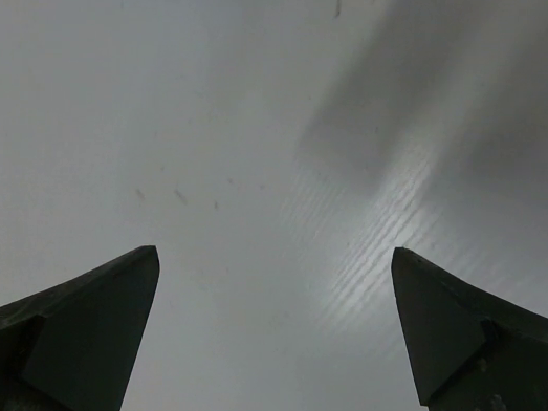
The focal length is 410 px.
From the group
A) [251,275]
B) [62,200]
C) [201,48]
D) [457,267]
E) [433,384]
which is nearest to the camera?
[433,384]

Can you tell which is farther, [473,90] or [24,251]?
[24,251]

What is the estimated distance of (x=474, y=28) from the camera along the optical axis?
0.16 metres

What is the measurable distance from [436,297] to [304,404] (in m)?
0.19

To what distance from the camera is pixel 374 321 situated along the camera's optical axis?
0.709ft

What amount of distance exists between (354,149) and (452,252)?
66 mm

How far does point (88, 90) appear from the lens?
0.29 metres

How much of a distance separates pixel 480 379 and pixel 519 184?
11.1cm

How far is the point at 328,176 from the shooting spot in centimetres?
20.8

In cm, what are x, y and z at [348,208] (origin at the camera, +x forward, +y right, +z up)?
(20.7, 3.8, -0.1)

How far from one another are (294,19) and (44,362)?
17.5 cm

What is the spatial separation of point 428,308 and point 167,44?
20.7 centimetres

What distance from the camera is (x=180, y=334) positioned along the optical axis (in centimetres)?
30.4

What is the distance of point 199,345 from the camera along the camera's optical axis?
29.6cm

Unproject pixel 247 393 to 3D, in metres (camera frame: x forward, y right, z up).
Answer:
(0.283, -0.018, -0.130)

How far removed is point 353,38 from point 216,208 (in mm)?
126

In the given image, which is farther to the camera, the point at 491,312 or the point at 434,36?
the point at 434,36

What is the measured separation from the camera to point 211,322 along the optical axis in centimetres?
28.3

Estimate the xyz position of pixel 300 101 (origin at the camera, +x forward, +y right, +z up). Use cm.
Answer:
(20.6, 1.3, 5.2)

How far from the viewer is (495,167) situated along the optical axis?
166 millimetres

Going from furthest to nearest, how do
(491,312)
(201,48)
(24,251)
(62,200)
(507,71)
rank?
1. (24,251)
2. (62,200)
3. (201,48)
4. (507,71)
5. (491,312)

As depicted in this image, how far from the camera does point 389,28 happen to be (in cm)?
17.5

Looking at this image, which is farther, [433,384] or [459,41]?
[459,41]
